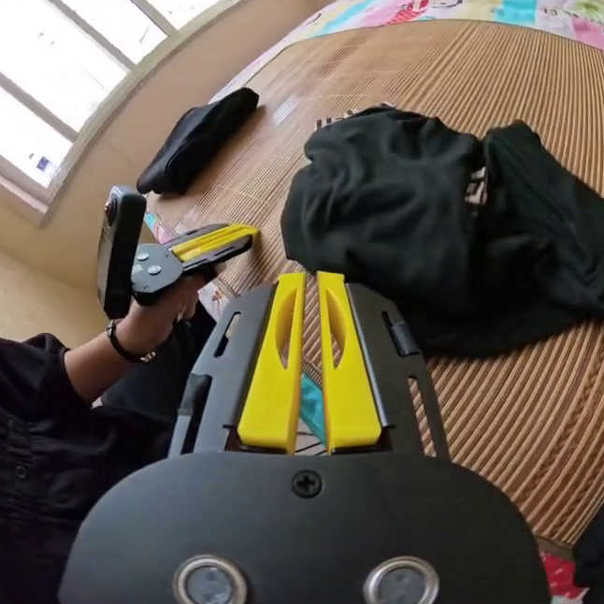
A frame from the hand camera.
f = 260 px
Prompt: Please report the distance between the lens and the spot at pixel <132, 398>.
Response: 34.7 cm.

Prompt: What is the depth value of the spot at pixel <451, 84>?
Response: 25.4 cm.

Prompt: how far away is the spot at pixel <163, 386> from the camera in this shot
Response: 36.4 cm.

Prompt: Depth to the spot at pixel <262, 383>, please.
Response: 7.4 cm.

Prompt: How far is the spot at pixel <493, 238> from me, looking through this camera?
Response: 16.7 cm.

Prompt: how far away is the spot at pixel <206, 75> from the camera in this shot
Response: 94.5 cm.

